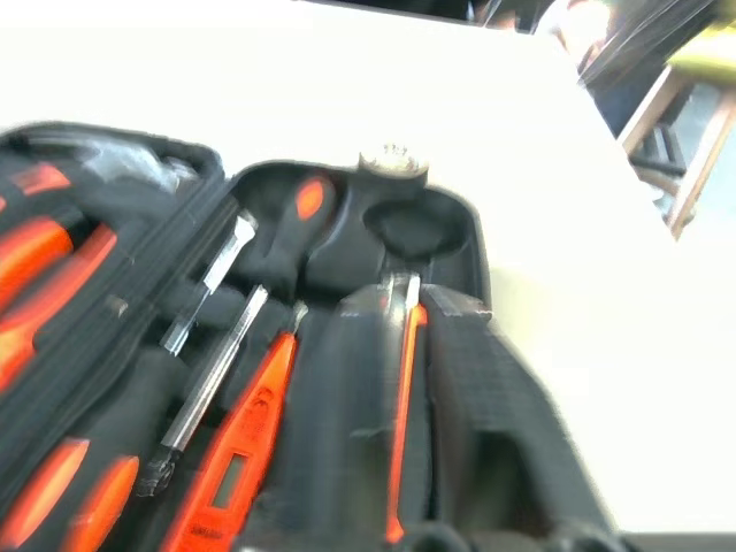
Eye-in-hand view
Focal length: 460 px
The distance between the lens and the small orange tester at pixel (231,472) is 12.1 centimetres.
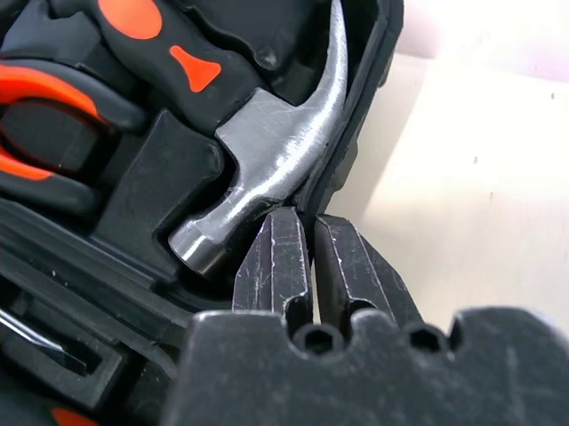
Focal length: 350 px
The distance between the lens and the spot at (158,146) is 10.7 centimetres.
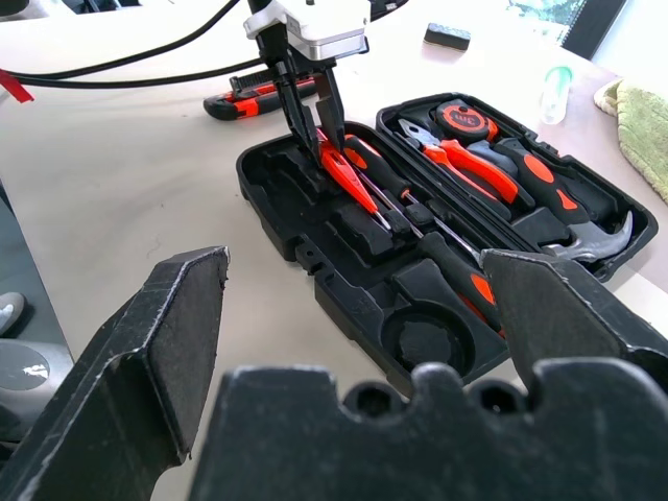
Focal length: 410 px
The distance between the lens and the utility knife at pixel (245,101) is 40.3 centimetres.
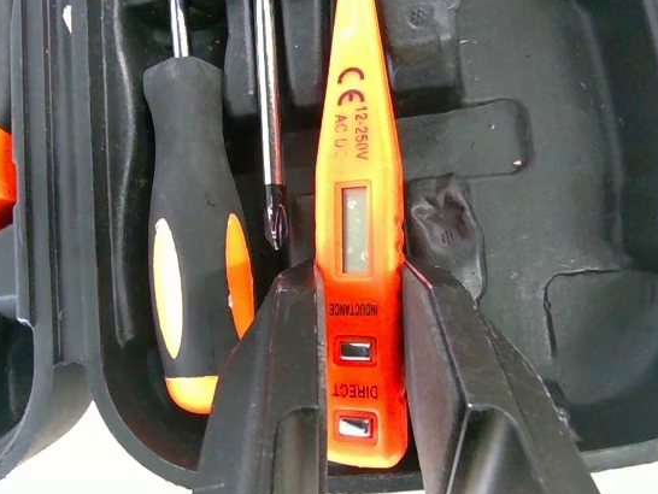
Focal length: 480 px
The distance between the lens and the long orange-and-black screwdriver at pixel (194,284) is 10.1 centimetres.
